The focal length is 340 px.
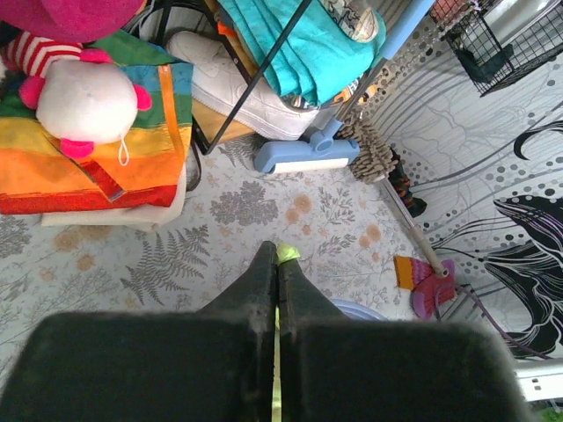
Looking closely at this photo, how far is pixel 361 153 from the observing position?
0.763m

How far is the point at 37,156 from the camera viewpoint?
0.428 meters

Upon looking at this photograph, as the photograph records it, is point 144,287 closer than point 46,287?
No

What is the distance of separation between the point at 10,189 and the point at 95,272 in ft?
0.473

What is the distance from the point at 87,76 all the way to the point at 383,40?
428 millimetres

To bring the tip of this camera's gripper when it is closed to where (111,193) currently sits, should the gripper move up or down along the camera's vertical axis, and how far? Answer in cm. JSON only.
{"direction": "up", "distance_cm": 4.6}

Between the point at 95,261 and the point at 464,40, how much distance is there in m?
0.652

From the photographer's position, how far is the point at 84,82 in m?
0.431

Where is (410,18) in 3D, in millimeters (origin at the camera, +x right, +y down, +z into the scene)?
(176, -270, 459)

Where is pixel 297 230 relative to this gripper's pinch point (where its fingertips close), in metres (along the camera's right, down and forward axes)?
(0.034, 0.012, 0.512)

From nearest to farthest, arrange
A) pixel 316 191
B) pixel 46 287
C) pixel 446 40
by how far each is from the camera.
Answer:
1. pixel 46 287
2. pixel 446 40
3. pixel 316 191

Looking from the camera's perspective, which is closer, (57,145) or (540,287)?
(57,145)

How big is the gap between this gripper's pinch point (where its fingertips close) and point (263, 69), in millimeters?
347

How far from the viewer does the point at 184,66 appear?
55.8 cm

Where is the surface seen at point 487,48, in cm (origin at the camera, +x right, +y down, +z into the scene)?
(32.5, -26.4, 52.8)

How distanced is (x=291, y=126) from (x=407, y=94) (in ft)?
1.213

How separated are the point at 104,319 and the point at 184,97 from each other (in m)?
0.587

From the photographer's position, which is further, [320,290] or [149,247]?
[320,290]

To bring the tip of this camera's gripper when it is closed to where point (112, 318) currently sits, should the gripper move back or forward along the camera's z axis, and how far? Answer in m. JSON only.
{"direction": "back", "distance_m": 0.116}

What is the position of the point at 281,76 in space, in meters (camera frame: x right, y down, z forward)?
(0.000, -0.182, 0.439)

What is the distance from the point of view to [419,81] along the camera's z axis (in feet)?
2.560

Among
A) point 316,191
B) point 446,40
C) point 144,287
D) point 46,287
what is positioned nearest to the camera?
point 46,287

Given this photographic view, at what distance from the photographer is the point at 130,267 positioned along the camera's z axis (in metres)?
0.489

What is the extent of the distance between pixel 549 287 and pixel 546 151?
0.298 metres

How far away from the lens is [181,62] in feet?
1.822

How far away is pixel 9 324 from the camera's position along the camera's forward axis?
1.313 feet

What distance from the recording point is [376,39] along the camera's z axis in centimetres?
51.0
